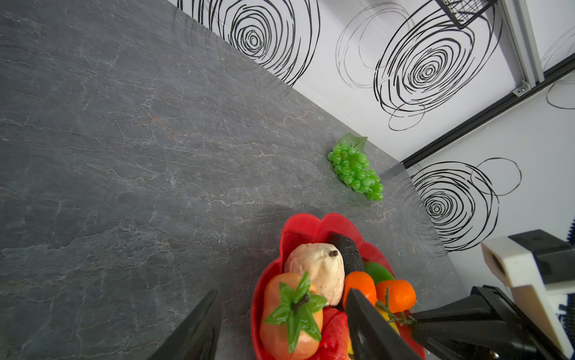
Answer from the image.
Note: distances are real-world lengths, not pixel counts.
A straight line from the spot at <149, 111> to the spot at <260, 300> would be 24.0 centimeters long.
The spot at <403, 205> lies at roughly 61.7 centimeters from the camera.
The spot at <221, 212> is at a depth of 23.9 centimeters.
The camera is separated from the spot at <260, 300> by 16.4 centimeters.
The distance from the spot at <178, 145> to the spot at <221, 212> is 9.4 centimeters.
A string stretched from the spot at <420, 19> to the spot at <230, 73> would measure 48.1 centimeters.
